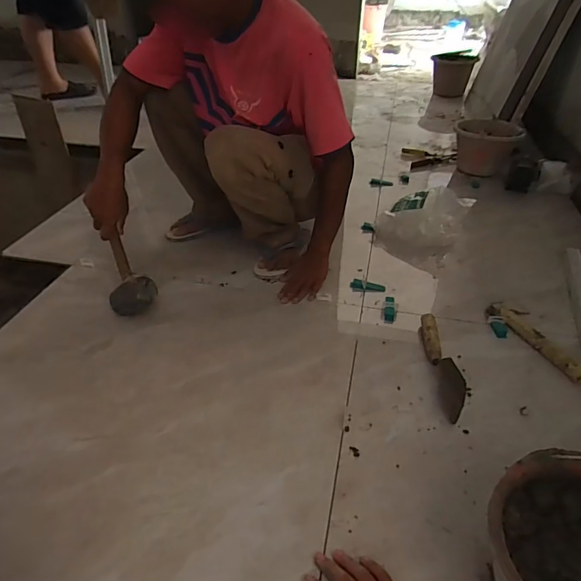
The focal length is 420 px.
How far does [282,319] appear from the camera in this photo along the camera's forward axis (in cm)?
98.8

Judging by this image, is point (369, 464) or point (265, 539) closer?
point (265, 539)

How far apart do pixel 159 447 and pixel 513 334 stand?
76.2 cm

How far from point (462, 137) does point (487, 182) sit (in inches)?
7.51

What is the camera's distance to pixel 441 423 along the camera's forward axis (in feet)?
2.518

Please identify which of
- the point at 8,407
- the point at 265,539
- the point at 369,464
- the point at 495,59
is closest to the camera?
the point at 265,539

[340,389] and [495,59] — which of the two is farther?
[495,59]

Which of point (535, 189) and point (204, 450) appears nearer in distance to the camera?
point (204, 450)

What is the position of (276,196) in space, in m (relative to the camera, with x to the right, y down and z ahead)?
(-0.031, -0.213, 0.967)

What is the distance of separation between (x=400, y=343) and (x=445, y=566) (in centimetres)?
43.0

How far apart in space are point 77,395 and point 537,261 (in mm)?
1275

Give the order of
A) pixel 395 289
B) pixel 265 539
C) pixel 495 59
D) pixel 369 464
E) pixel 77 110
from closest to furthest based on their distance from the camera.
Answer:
pixel 265 539, pixel 369 464, pixel 395 289, pixel 495 59, pixel 77 110

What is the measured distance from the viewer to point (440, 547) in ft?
2.000

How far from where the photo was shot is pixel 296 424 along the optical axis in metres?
0.778

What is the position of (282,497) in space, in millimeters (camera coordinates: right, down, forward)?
(-12, 321, 660)

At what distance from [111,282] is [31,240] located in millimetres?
393

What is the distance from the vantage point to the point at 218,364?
34.64 inches

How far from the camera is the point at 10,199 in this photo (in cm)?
200.2

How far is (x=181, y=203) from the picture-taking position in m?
1.799

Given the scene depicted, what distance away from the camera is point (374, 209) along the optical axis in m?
1.417

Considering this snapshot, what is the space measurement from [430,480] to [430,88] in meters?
2.524

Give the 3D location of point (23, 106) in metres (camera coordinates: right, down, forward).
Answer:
(-1.100, -0.757, 1.748)

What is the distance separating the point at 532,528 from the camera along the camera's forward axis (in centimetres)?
49.8
